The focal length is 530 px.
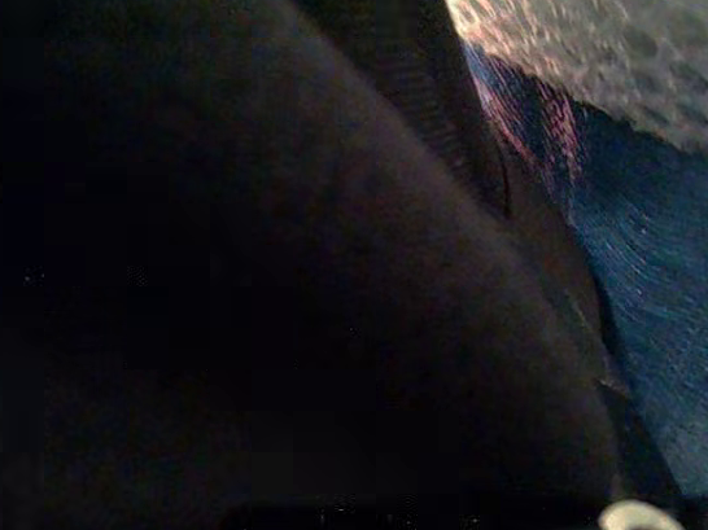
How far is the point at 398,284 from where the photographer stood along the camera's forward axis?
61 millimetres

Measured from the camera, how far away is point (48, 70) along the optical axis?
0.049 meters

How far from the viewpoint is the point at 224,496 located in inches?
2.33

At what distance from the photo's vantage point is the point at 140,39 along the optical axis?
5.3cm

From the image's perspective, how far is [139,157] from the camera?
0.053 meters

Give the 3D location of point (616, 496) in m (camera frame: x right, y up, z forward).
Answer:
(0.035, -0.031, 0.068)

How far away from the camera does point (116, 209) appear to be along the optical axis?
5.3 centimetres

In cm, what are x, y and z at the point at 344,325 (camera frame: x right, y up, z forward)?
(-0.1, -0.7, 5.9)

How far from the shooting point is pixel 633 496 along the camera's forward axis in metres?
0.070

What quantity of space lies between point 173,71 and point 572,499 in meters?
0.068

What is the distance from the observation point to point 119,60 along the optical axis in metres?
0.052

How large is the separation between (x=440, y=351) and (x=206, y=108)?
1.51 inches

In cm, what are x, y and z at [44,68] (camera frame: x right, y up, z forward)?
(-2.8, 1.8, 4.9)

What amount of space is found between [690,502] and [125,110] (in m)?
0.077

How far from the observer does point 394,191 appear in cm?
6.1
